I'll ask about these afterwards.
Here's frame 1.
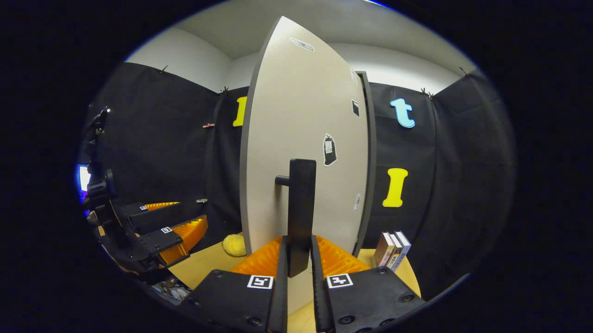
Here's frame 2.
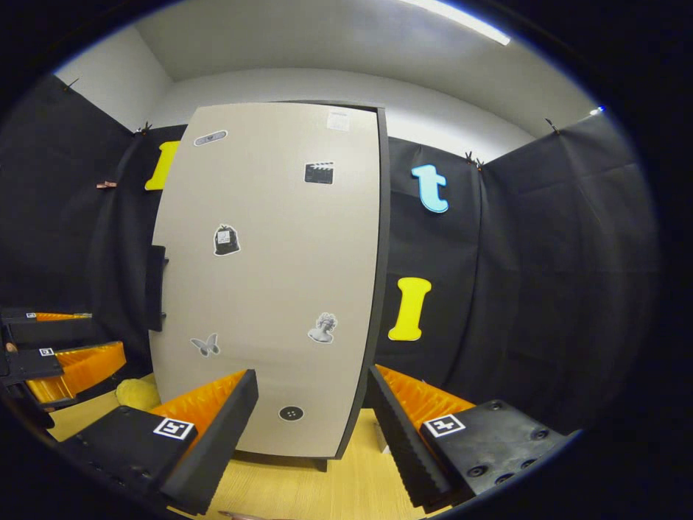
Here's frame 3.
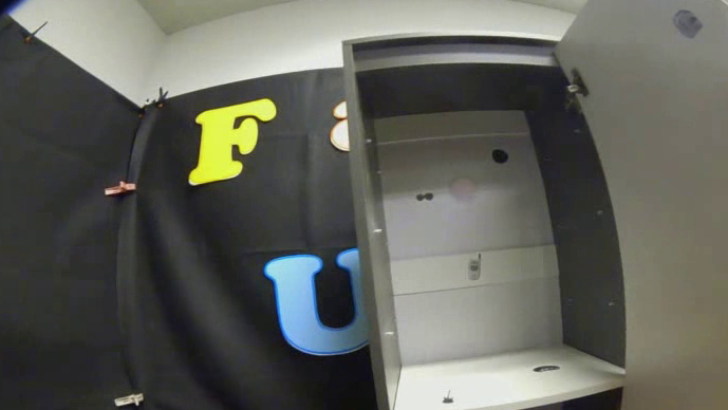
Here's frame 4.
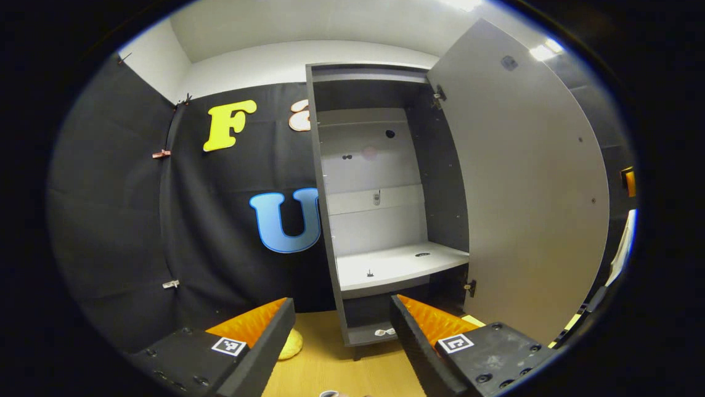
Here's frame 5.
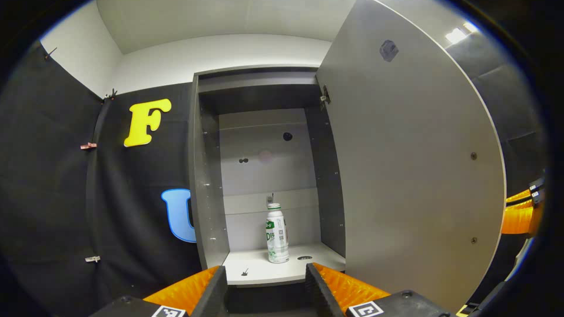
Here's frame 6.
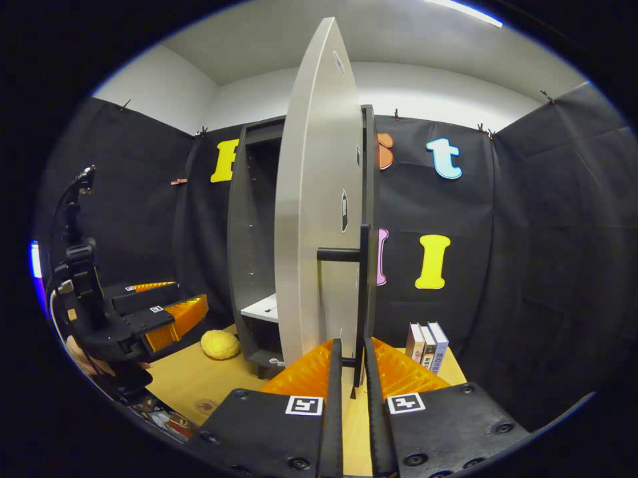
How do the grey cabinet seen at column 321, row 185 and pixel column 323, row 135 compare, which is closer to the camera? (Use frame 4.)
the grey cabinet seen at column 321, row 185

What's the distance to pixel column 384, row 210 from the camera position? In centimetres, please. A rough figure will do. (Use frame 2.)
roughly 31 cm

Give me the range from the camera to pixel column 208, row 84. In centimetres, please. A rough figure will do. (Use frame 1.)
roughly 103 cm

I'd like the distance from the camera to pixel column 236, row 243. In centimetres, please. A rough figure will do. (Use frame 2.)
roughly 28 cm

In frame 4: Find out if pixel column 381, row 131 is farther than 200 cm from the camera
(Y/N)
N

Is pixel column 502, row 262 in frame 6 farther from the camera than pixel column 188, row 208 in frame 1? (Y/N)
N

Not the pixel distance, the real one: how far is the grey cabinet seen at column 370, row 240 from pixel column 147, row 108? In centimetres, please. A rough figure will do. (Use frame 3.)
roughly 123 cm

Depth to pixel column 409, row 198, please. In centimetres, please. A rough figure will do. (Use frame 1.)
roughly 75 cm

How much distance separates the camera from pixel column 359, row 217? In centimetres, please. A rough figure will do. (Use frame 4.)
roughly 70 cm

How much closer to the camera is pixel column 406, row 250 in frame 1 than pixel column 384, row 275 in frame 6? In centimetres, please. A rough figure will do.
54 cm

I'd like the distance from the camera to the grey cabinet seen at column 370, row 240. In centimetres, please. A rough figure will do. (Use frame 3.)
roughly 41 cm

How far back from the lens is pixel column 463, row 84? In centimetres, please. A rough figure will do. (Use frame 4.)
roughly 34 cm

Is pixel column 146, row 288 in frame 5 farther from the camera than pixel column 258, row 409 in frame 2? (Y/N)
Y

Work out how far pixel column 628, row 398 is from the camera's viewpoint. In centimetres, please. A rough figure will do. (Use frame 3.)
roughly 28 cm

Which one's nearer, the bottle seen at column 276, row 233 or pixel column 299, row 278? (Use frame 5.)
pixel column 299, row 278

